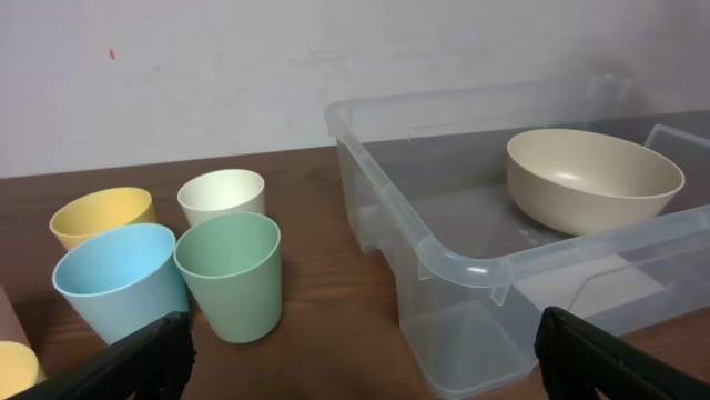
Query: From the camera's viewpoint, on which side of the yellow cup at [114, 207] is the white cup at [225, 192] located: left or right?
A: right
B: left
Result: A: right
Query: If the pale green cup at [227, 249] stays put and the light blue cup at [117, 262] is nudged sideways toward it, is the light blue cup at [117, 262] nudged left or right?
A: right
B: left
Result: A: right
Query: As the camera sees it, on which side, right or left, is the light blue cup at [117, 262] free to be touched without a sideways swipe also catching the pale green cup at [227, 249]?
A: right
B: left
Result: B: left
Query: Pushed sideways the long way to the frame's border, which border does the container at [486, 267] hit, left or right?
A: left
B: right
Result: A: left
